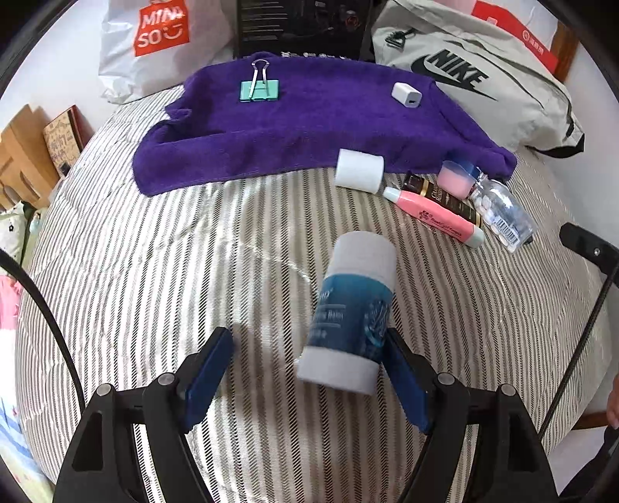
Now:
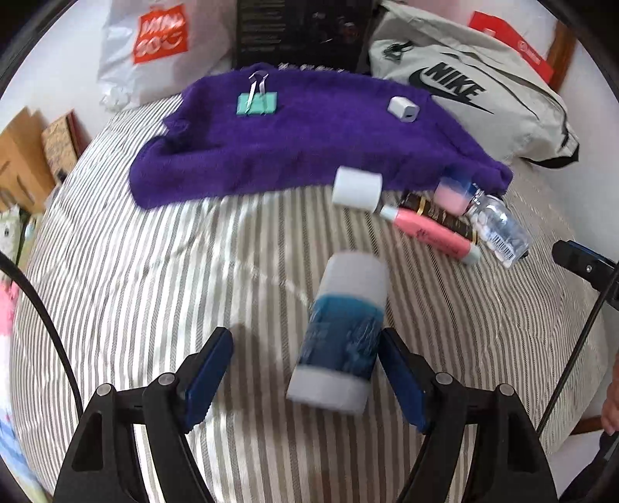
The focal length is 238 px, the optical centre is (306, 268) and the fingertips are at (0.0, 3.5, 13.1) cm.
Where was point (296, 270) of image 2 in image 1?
[299, 250]
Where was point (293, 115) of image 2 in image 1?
[296, 100]
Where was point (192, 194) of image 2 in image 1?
[195, 178]
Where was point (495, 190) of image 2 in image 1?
[498, 175]
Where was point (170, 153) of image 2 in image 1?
[173, 140]
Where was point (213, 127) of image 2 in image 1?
[216, 113]
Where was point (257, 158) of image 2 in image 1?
[259, 142]
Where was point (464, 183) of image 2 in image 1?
[467, 167]
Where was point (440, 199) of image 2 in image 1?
[443, 182]
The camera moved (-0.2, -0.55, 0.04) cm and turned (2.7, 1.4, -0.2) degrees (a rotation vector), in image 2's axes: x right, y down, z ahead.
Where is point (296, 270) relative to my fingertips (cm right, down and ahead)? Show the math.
In image 1: (299, 250)
Lens distortion: small
Without the rotation = (299, 250) rotated by (-2.7, -1.4, 0.2) degrees = (293, 261)
Parallax in y = 261 - 270 = -9 px, too small to triangulate
Depth by eye: about 14.4 cm
Right of the camera = (x - centre x) * depth / focal length = (296 - 306) * 14.4 / 238 = -0.6 cm
Down from the camera = (y - centre y) * depth / focal length = (270 - 268) * 14.4 / 238 = 0.1 cm
Offset = (right, down, depth) - fingertips = (-0.6, 0.1, 14.4) - (0.0, 3.5, 13.1) = (-0.6, -3.4, 1.3) cm
Would the fingertips close on that exact spot? no
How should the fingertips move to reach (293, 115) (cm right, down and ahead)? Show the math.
In image 1: (296, 100)
Lens distortion: too large to triangulate
Depth by eye: about 22.2 cm
Right of the camera: about -1.4 cm
Down from the camera: about -16.9 cm
Offset = (right, down, depth) - fingertips = (-1.4, -16.9, 22.2) - (0.0, 3.5, 13.1) = (-1.4, -20.4, 9.1) cm
Would the fingertips close on that exact spot? no
